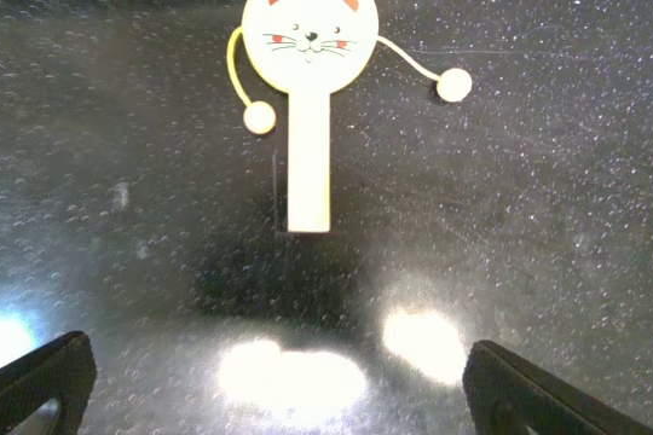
sideways and vertical correction to aim the gripper at the cat-faced rattle at x=307, y=109? Use a full sentence.
The in-plane displacement between the gripper axis and the cat-faced rattle at x=307, y=109 amounts to 0.9 cm right and 4.2 cm up.
Quick one: depth of the cat-faced rattle at x=307, y=109? Use a full sentence.
Seen from the camera, the cat-faced rattle at x=307, y=109 lies at a depth of 14.4 cm.
